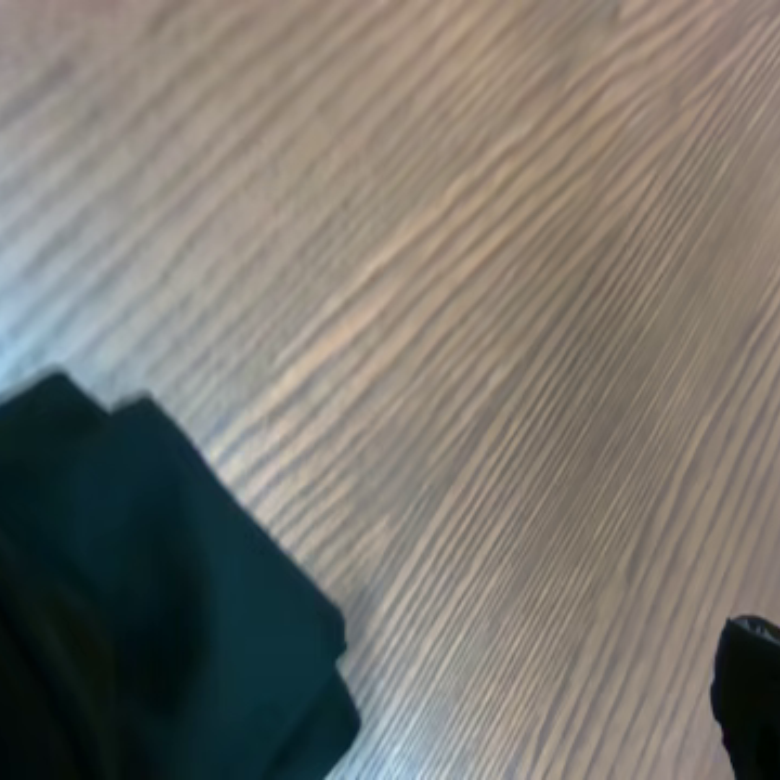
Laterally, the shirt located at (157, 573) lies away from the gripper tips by 6.2 cm left.
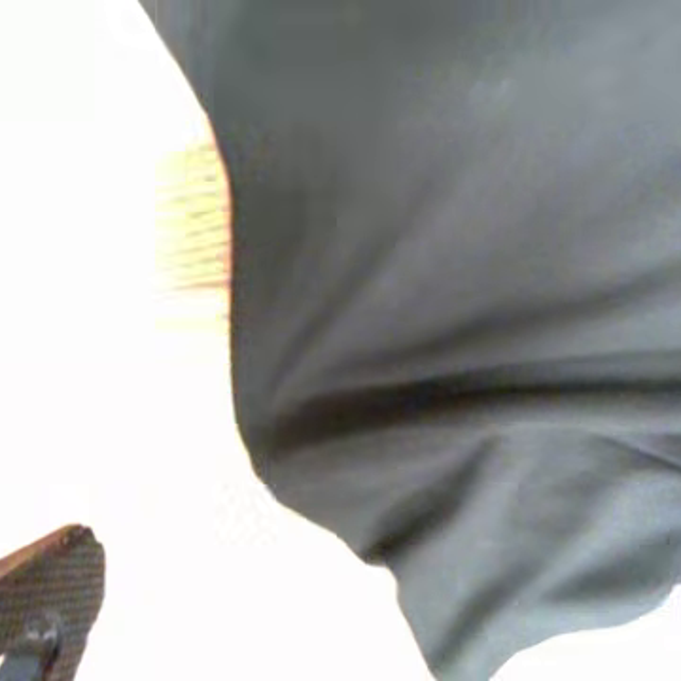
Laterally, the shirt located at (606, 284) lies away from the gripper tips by 6.7 cm right.
